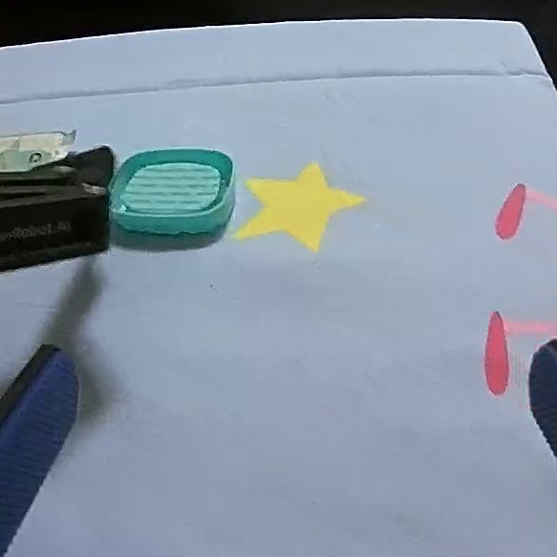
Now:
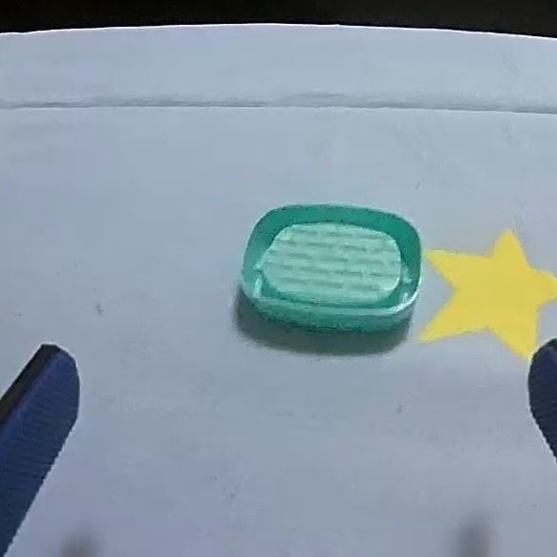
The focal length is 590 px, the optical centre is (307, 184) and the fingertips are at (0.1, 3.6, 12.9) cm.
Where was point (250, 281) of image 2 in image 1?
[116, 206]
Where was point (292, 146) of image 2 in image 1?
[162, 117]
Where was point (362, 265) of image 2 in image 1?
[191, 188]
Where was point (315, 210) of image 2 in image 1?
[165, 154]
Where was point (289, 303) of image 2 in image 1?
[139, 217]
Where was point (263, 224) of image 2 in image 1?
[127, 166]
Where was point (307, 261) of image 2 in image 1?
[153, 188]
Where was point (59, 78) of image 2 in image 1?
out of view
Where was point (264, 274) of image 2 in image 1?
[124, 200]
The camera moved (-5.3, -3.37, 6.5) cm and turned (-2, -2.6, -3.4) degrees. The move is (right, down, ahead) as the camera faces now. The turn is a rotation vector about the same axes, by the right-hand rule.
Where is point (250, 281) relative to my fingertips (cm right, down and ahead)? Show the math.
Match in image 1: (116, 206)
Lens distortion: small
Without the rotation = (116, 206) rotated by (2, 2.6, 3.4) degrees = (145, 175)
Disparity in y = 175 - 281 = -106 px
Pixels from centre = 175 - 184 = -9 px
Depth = (focal length * move down - pixels from centre * move ahead) / disparity = (590 * (-3.37) - (-9) * 6.5) / (-106) = (-1988.3 - (-58.5)) / (-106) = -1929.8 / (-106) = 18.2 cm
Right of the camera = (x - centre x) * depth / focal length = (250 - 307) * 18.2 / 590 = -1.8 cm
Down from the camera = (y - centre y) * depth / focal length = (281 - 184) * 18.2 / 590 = 3.0 cm
Offset = (right, down, depth) - fingertips = (-1.8, 3.0, 18.2) - (0.1, 3.6, 12.9) = (-1.9, -0.6, 5.3) cm
Between the fingers? no
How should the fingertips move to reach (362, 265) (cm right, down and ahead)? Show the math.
Match in image 1: (191, 188)
Lens distortion: small
Without the rotation = (191, 188) rotated by (2, 2.6, 3.4) degrees = (219, 161)
Disparity in x = 219 - 362 = -143 px
Pixels from centre = 219 - 307 = -88 px
Depth = (focal length * move right - pixels from centre * move ahead) / disparity = (590 * (-5.3) - (-88) * 6.5) / (-143) = (-3127 - (-572)) / (-143) = -2555 / (-143) = 17.9 cm
Right of the camera = (x - centre x) * depth / focal length = (362 - 307) * 17.9 / 590 = 1.7 cm
Down from the camera = (y - centre y) * depth / focal length = (265 - 184) * 17.9 / 590 = 2.5 cm
Offset = (right, down, depth) - fingertips = (1.7, 2.5, 17.9) - (0.1, 3.6, 12.9) = (1.6, -1.1, 5.0) cm
Between the fingers? no
